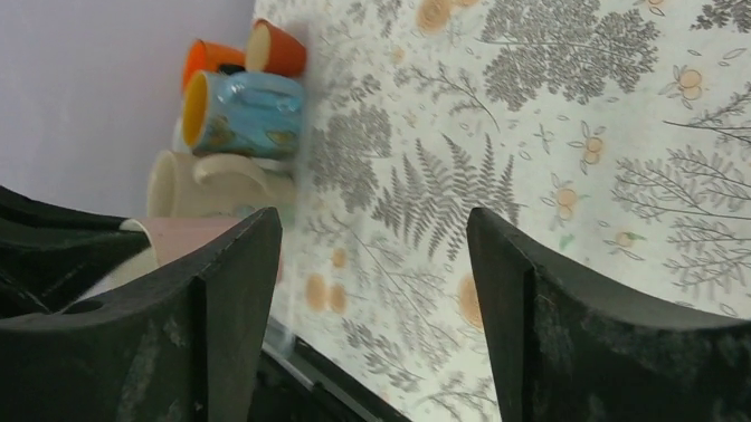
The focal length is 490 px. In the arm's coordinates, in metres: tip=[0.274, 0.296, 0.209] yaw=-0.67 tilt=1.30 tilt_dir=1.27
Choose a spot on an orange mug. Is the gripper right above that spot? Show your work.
Orange mug: pixel (274, 48)
Spot straight below the gripper: (657, 242)
Offset right in the picture ≈ -0.332 m
Offset up in the picture ≈ 0.228 m
Picture right, in the arm's axes = (cos(yaw), sin(yaw)) = (cos(-0.67), sin(-0.67)) = (0.784, -0.621)
Picture up, in the arm's axes = (-sin(yaw), cos(yaw)) = (0.621, 0.784)
Move = offset right * picture right + offset up * picture up = -0.332 * (0.784, -0.621) + 0.228 * (0.621, 0.784) = (-0.119, 0.385) m
Goal = tip + move = (0.274, 0.296) + (-0.119, 0.385) = (0.155, 0.681) m
Length of the move = sqrt((-0.119)^2 + 0.385^2) = 0.403 m
Lined up (within 0.02 m)? 0.403 >= 0.02, so no
